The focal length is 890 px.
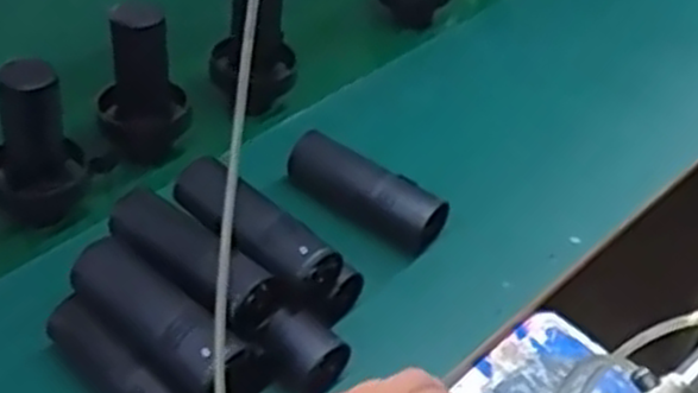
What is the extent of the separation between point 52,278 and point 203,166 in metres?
0.176

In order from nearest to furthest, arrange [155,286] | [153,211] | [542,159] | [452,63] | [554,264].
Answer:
1. [155,286]
2. [153,211]
3. [554,264]
4. [542,159]
5. [452,63]

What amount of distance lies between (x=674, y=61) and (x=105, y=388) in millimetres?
825

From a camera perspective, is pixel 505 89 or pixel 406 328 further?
pixel 505 89

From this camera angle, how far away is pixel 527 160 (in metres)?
0.991

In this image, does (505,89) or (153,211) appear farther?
(505,89)

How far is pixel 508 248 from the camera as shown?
35.03 inches

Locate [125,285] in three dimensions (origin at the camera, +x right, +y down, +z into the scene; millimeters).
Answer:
(-176, 70, 694)

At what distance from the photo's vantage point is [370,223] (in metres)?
0.898

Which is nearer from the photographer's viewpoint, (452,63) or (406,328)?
(406,328)

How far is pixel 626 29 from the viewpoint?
1.203 m

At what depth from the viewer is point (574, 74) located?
3.633ft

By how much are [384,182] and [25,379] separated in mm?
380

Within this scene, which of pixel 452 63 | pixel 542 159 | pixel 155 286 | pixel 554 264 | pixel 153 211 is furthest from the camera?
pixel 452 63

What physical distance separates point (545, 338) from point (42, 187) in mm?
497

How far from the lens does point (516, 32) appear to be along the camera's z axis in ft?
3.845

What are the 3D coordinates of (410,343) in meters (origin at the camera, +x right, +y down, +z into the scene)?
(0.055, 0.133, 0.812)

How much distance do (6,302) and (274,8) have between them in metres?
0.424

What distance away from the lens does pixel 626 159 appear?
3.305 feet

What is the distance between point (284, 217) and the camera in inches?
30.21

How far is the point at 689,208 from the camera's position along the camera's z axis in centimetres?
143.0

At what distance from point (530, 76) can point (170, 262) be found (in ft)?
1.865

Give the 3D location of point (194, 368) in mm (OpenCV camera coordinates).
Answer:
(-115, 129, 660)
